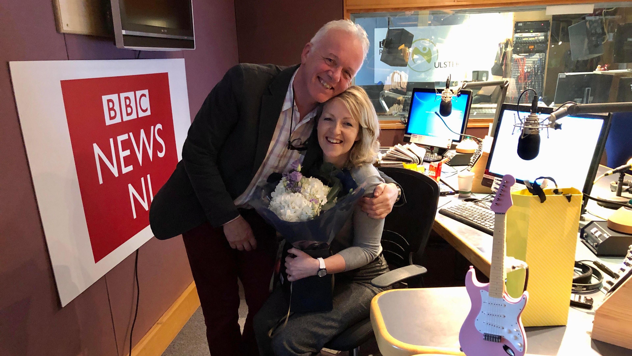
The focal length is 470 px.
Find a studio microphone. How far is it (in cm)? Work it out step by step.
Location: (530, 134)
Edges: (526, 160), (536, 95)
Size in the image = sqrt((536 - 526)^2 + (160 - 95)^2) = 66 px
Actual size ≈ 20.6 cm
Depth = focal length * actual size / size in the image = 470 * 20.6 / 66 = 146.7 cm
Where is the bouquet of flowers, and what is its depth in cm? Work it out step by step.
Location: (308, 223)
Edges: (307, 311), (309, 170)
Size in the image = sqrt((309 - 307)^2 + (311 - 170)^2) = 141 px
Actual size ≈ 44.3 cm
Depth = focal length * actual size / size in the image = 470 * 44.3 / 141 = 147.7 cm
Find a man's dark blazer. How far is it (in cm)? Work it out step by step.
Location: (225, 149)
Edges: (162, 239), (282, 68)
Size in the image = sqrt((282 - 162)^2 + (239 - 68)^2) = 209 px
Actual size ≈ 71.3 cm
Depth = focal length * actual size / size in the image = 470 * 71.3 / 209 = 160.3 cm
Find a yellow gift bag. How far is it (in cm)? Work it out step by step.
Location: (544, 251)
Edges: (541, 325), (545, 189)
Size in the image = sqrt((545 - 541)^2 + (325 - 189)^2) = 136 px
Actual size ≈ 34.5 cm
Depth = focal length * actual size / size in the image = 470 * 34.5 / 136 = 119.2 cm
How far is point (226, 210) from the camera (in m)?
1.601
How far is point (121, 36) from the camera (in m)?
1.860
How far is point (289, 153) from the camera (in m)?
1.663
